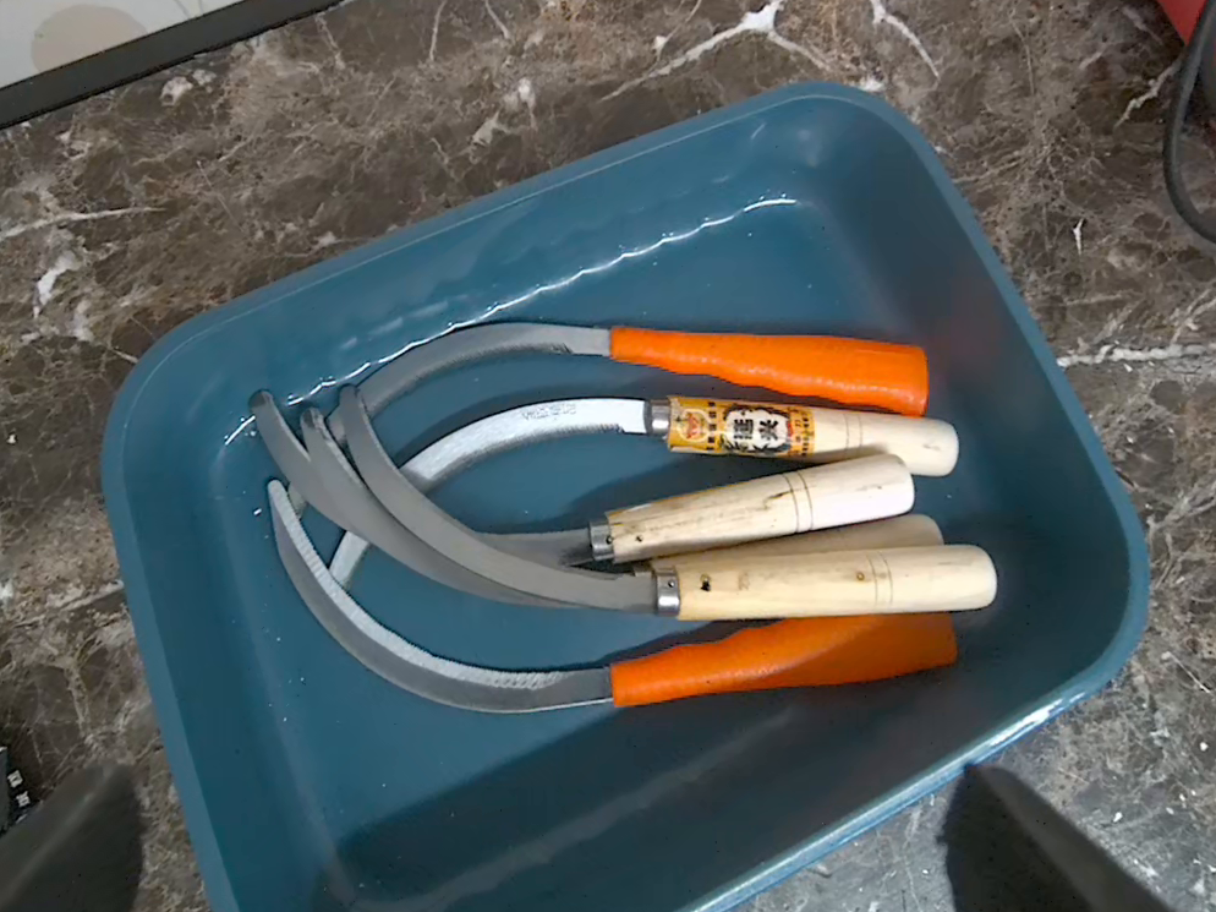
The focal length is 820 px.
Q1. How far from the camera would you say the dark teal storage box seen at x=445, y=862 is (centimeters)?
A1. about 32.4 cm

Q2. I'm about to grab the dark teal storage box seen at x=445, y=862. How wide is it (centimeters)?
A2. about 35.0 cm

